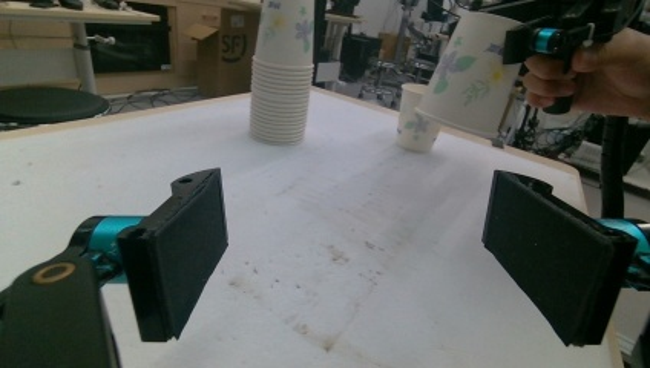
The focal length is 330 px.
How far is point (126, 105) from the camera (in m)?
2.301
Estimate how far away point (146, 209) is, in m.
0.258
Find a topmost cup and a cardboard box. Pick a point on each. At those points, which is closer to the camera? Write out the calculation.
Topmost cup: pixel (285, 34), depth ≈ 35.4 cm
Cardboard box: pixel (226, 42), depth ≈ 248.6 cm
Depths: 35.4 < 248.6
Closer to the camera: topmost cup
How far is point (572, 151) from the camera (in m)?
2.418
